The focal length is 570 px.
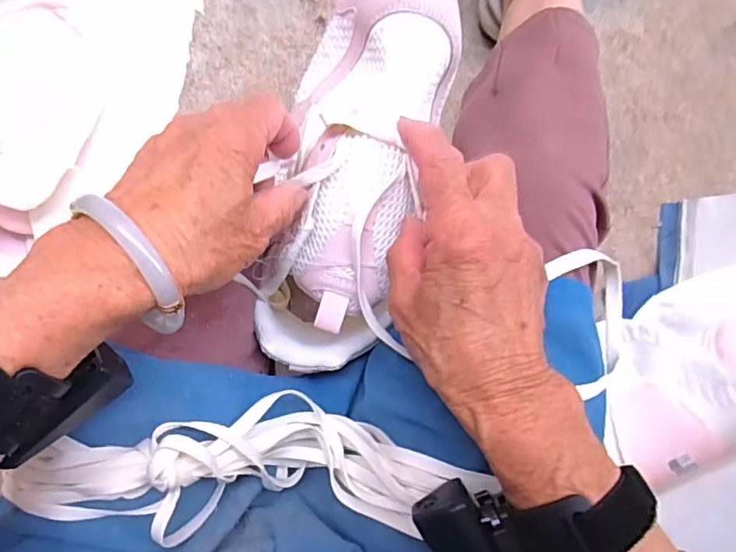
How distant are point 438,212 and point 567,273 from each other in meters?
0.093

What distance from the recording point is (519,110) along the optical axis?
407 mm

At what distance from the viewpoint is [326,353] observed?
1.159 feet

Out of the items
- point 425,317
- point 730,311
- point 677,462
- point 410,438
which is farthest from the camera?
point 730,311

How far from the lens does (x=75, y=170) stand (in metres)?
0.315

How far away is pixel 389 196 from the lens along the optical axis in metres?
0.321

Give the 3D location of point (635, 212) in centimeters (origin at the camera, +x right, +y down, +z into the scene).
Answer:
(29.4, -6.7, 70.5)

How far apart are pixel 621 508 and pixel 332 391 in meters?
0.187

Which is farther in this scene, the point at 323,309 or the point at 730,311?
the point at 730,311

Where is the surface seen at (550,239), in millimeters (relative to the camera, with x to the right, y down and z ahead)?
(92, -17, 318)

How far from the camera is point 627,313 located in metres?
0.689

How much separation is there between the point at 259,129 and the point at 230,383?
0.475ft

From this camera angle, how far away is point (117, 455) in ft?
0.894

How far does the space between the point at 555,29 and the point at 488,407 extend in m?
0.331

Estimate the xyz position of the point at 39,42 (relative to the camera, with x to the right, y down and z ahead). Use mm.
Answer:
(-181, -127, 299)

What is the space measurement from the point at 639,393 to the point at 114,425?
562 millimetres

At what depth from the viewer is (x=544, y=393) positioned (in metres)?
0.262

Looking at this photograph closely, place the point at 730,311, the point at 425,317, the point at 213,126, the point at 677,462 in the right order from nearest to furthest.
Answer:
the point at 213,126, the point at 425,317, the point at 677,462, the point at 730,311

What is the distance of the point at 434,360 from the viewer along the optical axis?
0.876 ft

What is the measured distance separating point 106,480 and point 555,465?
215 mm

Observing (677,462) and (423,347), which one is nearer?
(423,347)

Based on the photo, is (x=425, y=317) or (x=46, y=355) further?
(x=425, y=317)

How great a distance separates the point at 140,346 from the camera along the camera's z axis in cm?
28.9
